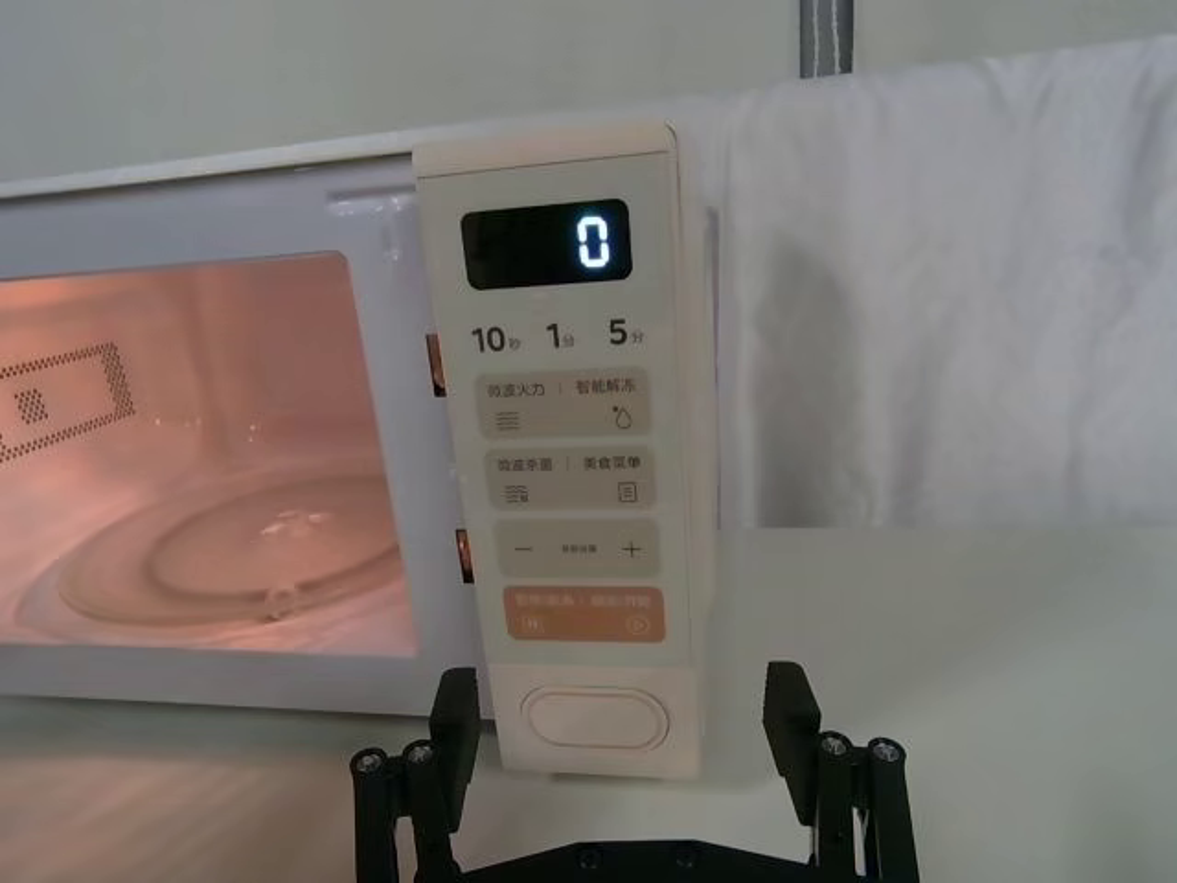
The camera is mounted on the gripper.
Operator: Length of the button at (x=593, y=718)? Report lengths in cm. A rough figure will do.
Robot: 5 cm
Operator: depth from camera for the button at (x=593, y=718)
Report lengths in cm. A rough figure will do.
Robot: 28 cm
